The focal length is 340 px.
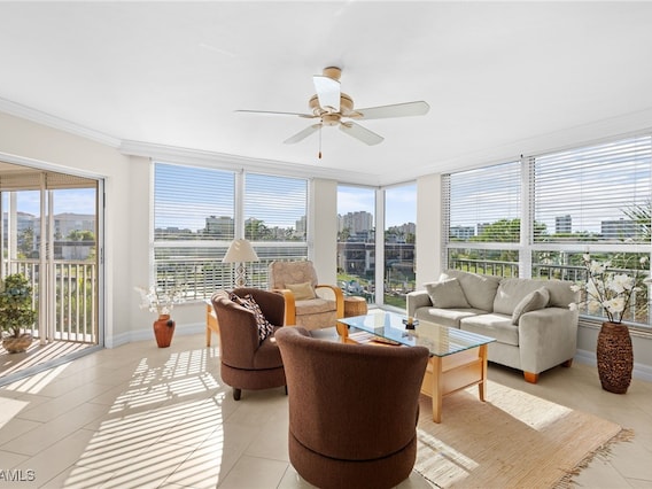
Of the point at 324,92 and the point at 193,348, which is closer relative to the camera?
the point at 324,92

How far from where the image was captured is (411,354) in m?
1.60

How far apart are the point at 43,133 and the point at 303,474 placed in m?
3.79

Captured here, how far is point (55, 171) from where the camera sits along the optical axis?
3.63 meters

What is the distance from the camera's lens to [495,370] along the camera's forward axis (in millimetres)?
3558

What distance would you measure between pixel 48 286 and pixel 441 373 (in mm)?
3967

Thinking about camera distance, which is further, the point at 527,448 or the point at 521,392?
the point at 521,392

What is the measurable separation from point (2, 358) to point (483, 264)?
559 centimetres

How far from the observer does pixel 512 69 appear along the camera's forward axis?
2393 mm

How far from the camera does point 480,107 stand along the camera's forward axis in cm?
307

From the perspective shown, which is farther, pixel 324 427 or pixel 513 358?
pixel 513 358

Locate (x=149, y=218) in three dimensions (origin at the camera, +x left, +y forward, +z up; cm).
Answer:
(233, 451, 34)

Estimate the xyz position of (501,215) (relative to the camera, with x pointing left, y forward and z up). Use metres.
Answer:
(-2.36, 4.66, 0.39)

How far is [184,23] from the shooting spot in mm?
1890

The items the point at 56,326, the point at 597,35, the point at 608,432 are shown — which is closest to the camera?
the point at 597,35

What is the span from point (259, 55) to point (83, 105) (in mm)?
1932

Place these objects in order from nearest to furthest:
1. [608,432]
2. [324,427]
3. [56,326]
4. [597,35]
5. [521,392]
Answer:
[324,427] < [597,35] < [608,432] < [521,392] < [56,326]

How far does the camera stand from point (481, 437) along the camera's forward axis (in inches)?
91.4

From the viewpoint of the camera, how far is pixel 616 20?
6.16 feet

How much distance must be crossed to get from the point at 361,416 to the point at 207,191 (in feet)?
13.5

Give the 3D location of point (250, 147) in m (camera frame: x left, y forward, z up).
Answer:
(0.96, 4.35, 1.23)

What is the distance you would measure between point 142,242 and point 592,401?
5030 millimetres

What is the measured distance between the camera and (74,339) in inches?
152
